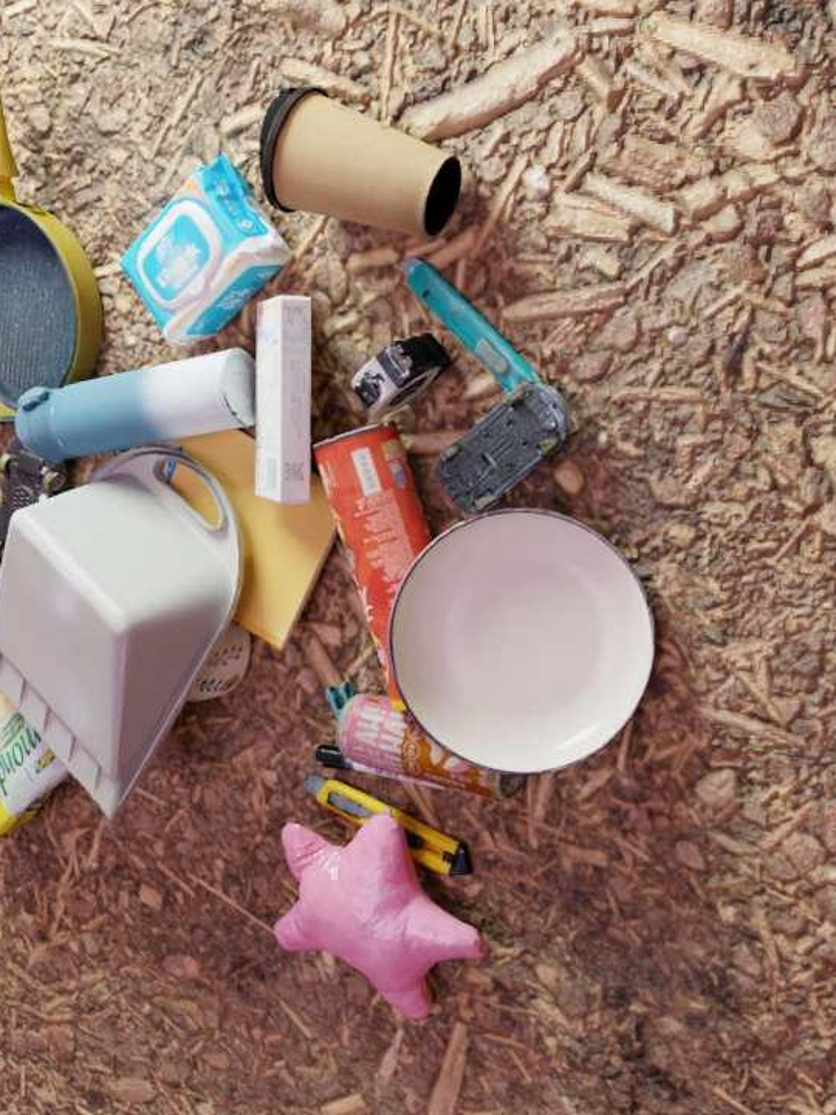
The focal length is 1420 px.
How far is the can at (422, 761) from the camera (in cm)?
111.4
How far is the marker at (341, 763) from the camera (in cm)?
116.9
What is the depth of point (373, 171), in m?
0.990
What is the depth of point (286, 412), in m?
1.094
